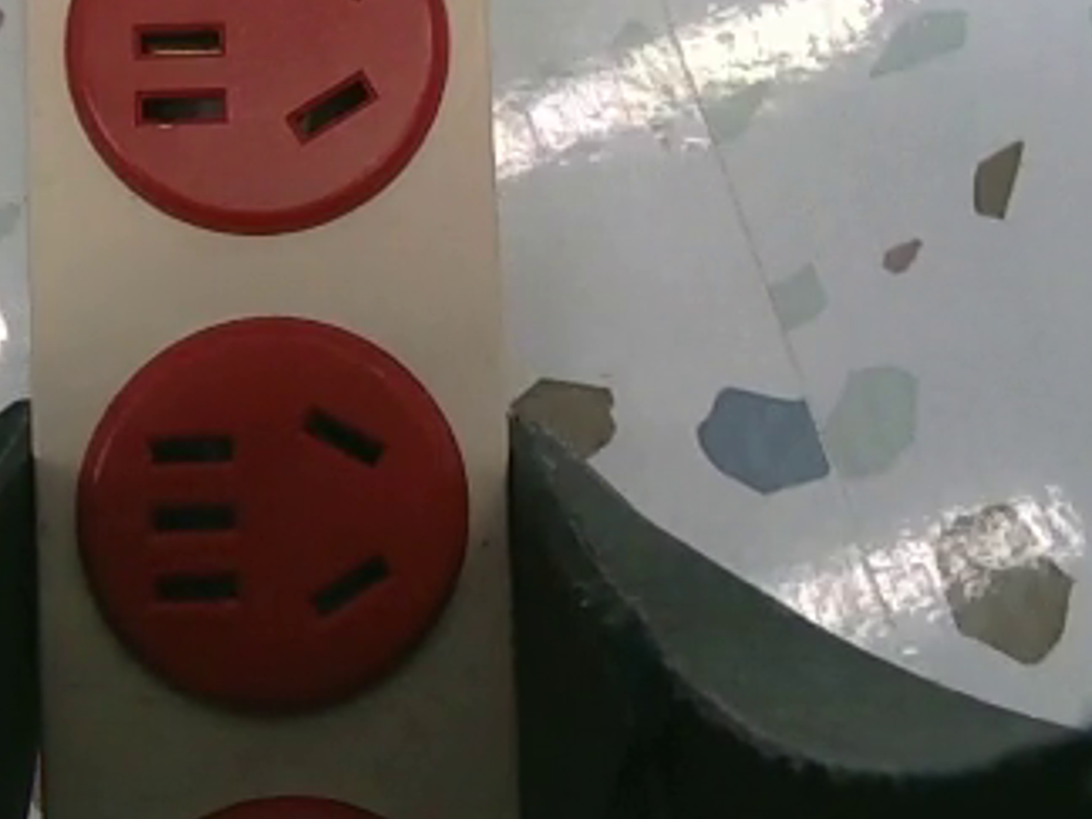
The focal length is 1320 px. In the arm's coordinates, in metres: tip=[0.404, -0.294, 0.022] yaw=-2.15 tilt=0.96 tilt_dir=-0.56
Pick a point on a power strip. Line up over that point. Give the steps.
Power strip: pixel (267, 288)
Spot straight below the gripper: (279, 433)
Error right in the image ≈ 0.000 m
Error up in the image ≈ 0.015 m
Image right, in the arm's axes = (cos(yaw), sin(yaw)) = (cos(-2.15), sin(-2.15)) = (-0.547, -0.837)
Image up, in the arm's axes = (-sin(yaw), cos(yaw)) = (0.837, -0.547)
Move = error right × image right + error up × image up = 0.000 × (-0.547, -0.837) + 0.015 × (0.837, -0.547) = (0.013, -0.008) m
Goal = tip + move = (0.404, -0.294) + (0.013, -0.008) = (0.417, -0.302) m
Length of the move = √(0.013² + (-0.008)²) = 0.015 m
Already lined up (within 0.02 m)? 0.015 < 0.02, so yes
